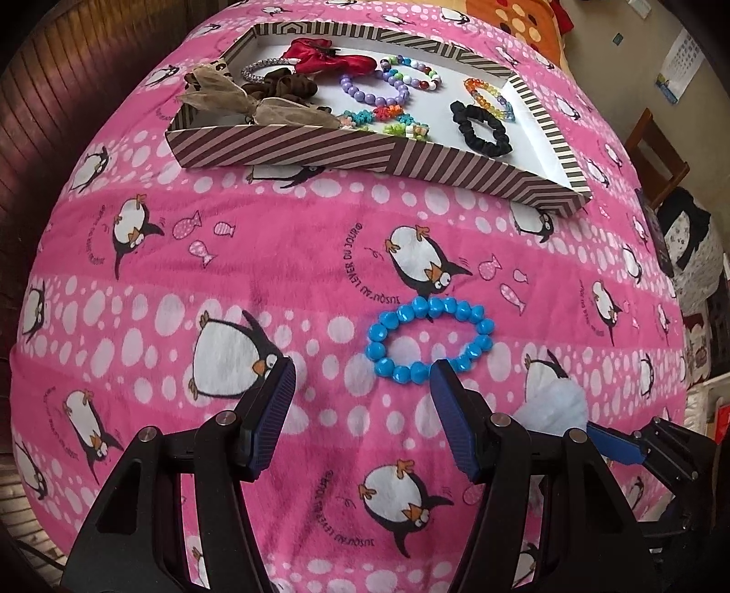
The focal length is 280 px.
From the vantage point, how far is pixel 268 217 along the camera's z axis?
15.5 centimetres

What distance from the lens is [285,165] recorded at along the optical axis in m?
0.168

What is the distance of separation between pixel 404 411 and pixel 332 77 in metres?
0.284

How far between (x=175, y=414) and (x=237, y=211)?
12.1cm

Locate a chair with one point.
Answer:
(653, 151)

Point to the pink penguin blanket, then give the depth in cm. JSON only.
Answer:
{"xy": [292, 256], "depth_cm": 15.0}

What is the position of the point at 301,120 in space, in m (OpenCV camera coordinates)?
(-0.037, -0.112, 0.148)

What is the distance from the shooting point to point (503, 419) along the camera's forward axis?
0.243 feet

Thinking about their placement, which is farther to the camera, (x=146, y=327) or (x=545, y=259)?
(x=545, y=259)

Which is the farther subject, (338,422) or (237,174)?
(237,174)

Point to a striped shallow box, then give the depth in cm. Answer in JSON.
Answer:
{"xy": [292, 151], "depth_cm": 15.3}

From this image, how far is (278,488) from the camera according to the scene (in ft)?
0.368

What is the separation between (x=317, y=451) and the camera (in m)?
0.122

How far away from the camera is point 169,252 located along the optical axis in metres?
0.138

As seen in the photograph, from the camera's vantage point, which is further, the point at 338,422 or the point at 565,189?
the point at 565,189

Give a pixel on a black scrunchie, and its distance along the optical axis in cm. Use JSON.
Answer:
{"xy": [479, 123], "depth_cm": 22.1}

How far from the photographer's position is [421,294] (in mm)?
156

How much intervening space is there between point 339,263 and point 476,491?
15.5cm

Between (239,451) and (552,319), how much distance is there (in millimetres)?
203

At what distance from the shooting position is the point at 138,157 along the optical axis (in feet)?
0.494

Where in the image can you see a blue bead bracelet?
(429, 338)

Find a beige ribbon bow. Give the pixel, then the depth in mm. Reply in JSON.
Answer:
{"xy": [242, 103], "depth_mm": 139}

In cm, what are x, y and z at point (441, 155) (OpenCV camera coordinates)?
(4.9, -8.9, 15.3)
